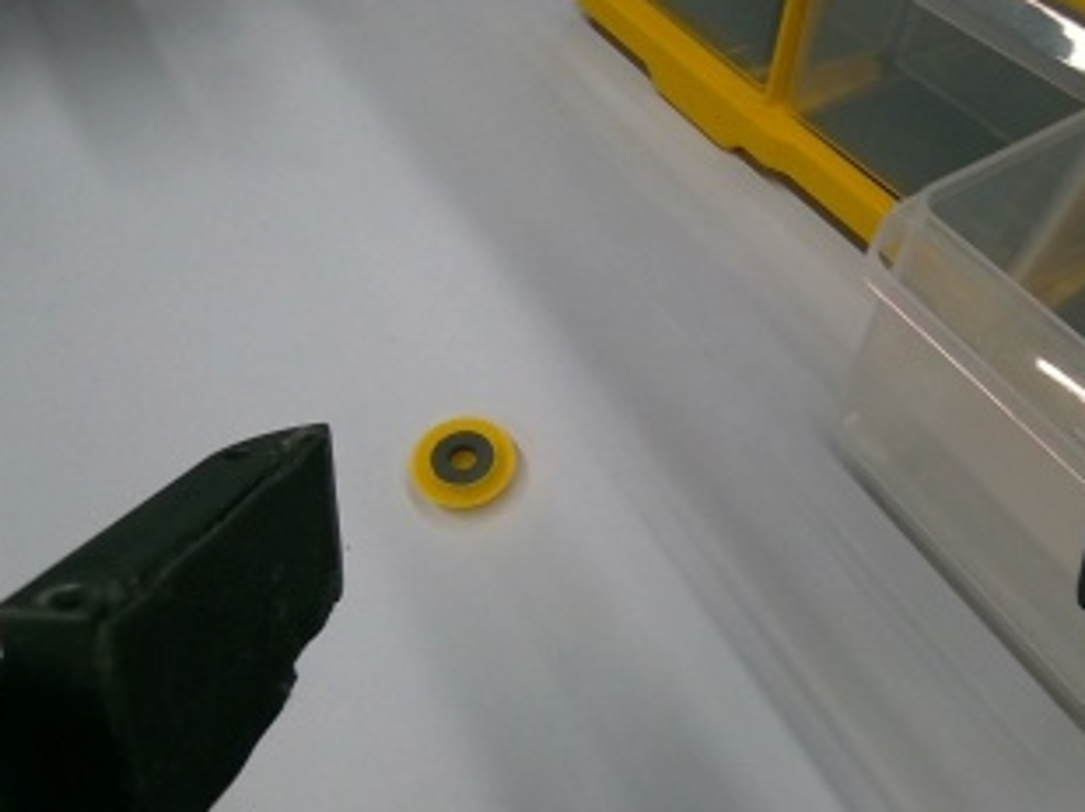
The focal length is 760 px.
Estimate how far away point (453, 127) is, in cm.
31.8
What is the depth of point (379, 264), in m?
0.27
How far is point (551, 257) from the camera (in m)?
0.28
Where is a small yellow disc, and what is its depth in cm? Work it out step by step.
Location: (467, 463)
Endpoints: (414, 463), (516, 463)
Size in the image = 516 - 414 = 102 px
Actual size ≈ 2.9 cm
Distance from the camera = focal length * actual size / size in the image = 760 * 2.9 / 102 = 21.6 cm
